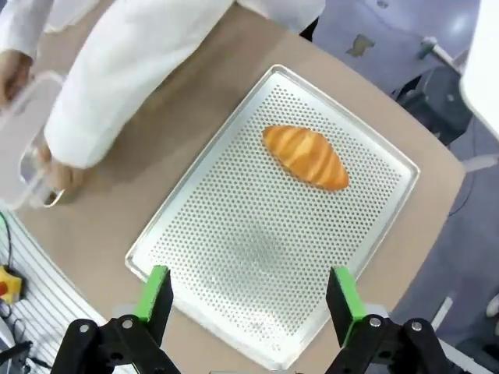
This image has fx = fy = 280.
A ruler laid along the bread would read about 0.13 metres.
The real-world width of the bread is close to 0.07 metres.
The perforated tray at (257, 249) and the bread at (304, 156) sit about 0.15 metres from each other.
